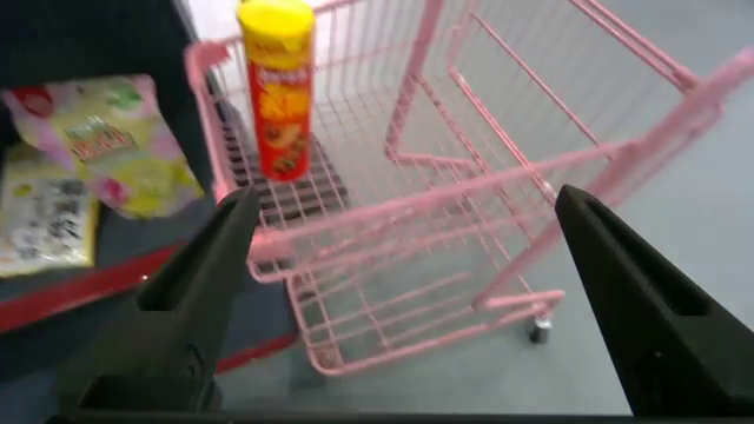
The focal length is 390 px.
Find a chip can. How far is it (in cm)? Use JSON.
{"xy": [276, 21], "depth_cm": 34.2}
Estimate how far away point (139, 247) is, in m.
0.57
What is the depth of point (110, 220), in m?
0.59
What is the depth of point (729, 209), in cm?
118.5
